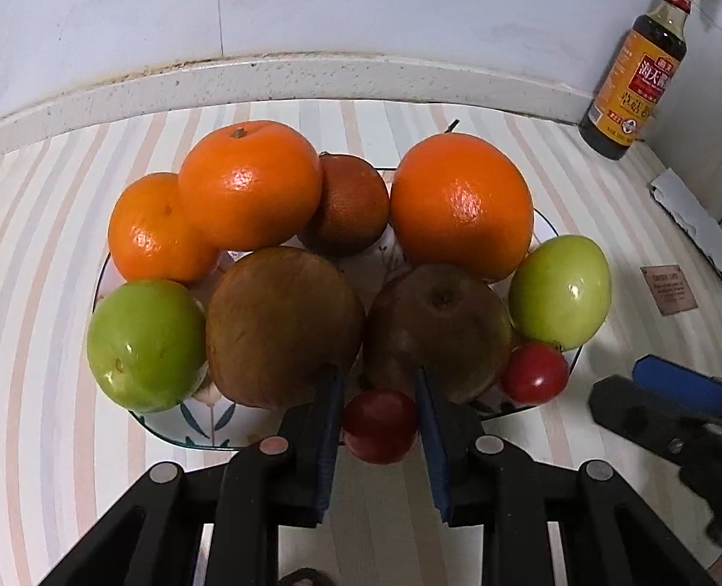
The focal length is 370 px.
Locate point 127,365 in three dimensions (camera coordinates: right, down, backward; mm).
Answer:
(-84, 27, -111)

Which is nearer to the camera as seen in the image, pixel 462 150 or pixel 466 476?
pixel 466 476

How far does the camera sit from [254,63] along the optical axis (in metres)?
0.258

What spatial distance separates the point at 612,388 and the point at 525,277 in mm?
75

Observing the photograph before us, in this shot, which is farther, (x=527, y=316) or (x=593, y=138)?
(x=593, y=138)

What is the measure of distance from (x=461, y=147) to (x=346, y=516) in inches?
7.22

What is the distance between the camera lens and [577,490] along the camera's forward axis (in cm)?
6.3

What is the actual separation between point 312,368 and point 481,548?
0.126 m

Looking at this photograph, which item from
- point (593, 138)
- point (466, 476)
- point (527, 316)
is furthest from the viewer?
point (593, 138)

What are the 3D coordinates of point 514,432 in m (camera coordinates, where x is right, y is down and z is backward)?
(0.081, 0.075, -0.174)

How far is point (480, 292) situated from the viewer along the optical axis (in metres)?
0.143

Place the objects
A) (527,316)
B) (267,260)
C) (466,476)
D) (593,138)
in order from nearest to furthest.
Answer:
1. (466,476)
2. (267,260)
3. (527,316)
4. (593,138)

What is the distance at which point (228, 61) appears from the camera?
255 millimetres

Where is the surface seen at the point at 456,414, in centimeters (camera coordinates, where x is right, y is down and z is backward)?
(2.5, 3.3, -9.3)

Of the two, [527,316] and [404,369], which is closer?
[404,369]

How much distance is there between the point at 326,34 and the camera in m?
0.256

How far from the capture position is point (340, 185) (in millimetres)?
169

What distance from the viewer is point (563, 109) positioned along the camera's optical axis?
1.094 feet

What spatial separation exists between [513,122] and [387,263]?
0.241m

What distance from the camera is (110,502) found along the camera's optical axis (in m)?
0.131

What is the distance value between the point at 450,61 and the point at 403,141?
4.28 inches

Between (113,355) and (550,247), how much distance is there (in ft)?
0.627

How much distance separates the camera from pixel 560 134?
12.95 inches
